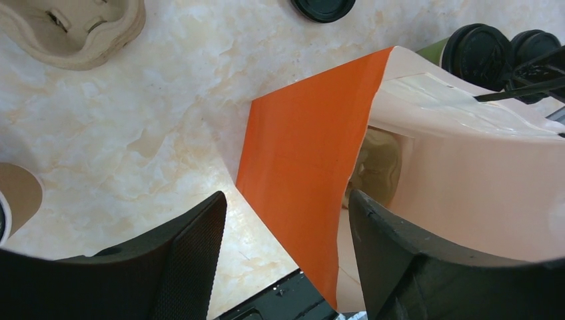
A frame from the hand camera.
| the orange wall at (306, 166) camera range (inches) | 7 |
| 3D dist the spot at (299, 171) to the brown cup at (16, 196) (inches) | 10 |
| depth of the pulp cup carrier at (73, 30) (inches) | 11 |
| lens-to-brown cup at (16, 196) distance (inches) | 10 |
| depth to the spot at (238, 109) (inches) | 14 |
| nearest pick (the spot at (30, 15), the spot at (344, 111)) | spot at (344, 111) |
